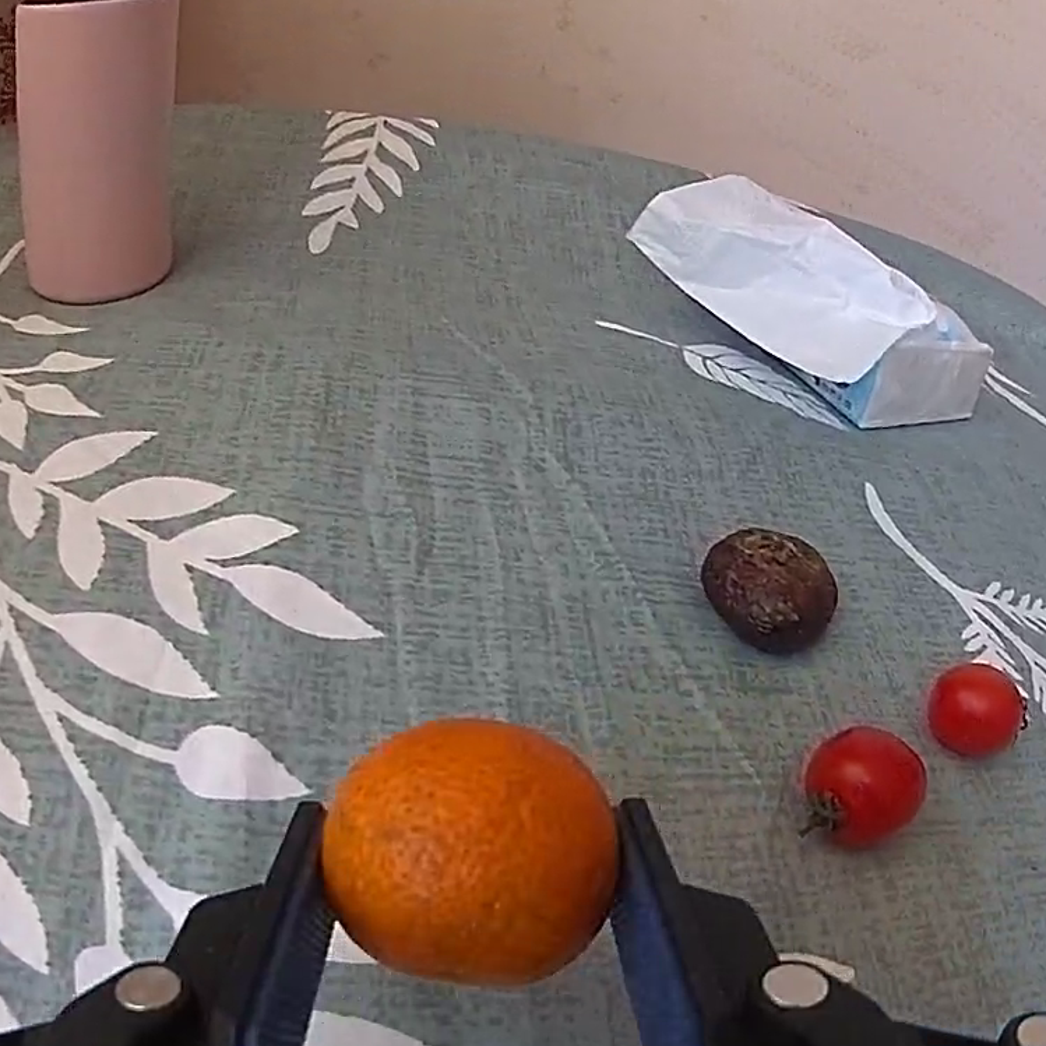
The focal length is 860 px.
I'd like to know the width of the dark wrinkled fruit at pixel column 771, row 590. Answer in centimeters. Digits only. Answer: 3.9
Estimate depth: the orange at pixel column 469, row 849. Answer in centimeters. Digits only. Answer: 9.7
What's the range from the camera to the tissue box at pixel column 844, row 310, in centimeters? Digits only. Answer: 30.5
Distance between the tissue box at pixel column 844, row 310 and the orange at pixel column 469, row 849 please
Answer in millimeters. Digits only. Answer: 294
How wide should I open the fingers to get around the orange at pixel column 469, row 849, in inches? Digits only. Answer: 1.5
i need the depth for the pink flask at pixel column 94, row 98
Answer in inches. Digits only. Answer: 10.1
